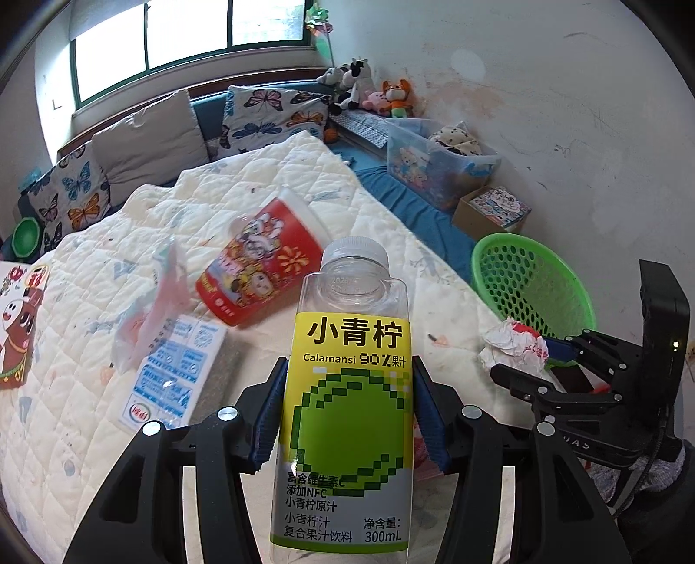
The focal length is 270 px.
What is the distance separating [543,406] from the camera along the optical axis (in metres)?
0.12

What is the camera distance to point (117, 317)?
22.4cm

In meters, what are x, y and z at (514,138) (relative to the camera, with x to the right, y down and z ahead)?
(0.639, -0.598, 0.739)

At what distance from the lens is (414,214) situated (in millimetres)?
888

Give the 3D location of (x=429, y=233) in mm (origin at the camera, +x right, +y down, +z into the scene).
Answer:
(271, -203, 829)

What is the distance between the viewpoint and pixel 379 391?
9.7 cm

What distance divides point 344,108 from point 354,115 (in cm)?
10.1

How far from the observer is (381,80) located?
1.14 metres

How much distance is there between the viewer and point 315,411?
0.301 feet

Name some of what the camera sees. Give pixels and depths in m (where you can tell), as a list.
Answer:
- blue-and-white carton (174, 373): 0.158 m
- empty clear juice bottle (348, 391)

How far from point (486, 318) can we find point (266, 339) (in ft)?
0.73

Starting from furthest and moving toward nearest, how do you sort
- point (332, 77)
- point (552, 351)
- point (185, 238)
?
point (332, 77) > point (185, 238) > point (552, 351)

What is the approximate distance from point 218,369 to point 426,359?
174mm

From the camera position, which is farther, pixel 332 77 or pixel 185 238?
pixel 332 77

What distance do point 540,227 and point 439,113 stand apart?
0.69 meters

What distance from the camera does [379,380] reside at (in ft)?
0.33

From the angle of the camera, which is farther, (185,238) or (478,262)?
(478,262)

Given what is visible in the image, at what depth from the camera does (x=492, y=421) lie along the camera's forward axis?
7.0 centimetres
